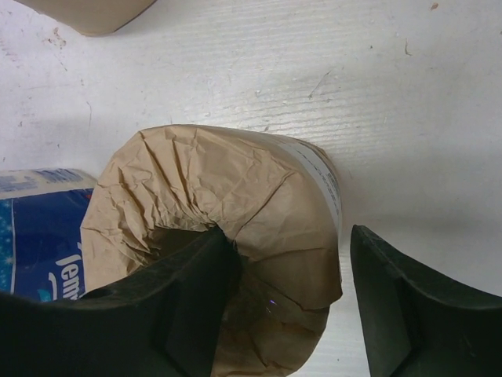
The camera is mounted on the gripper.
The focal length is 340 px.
### After the brown-paper-wrapped roll at (195,178) and the blue-and-white plastic-wrapped paper towel roll at (27,203) trade places, the brown-paper-wrapped roll at (195,178) ends up on which side of where it started in the image, left or right?
Left.

### Scanning the image right to left, which of the blue-and-white plastic-wrapped paper towel roll at (27,203) or the brown-paper-wrapped roll at (195,178) would the arm reach last?
The blue-and-white plastic-wrapped paper towel roll.

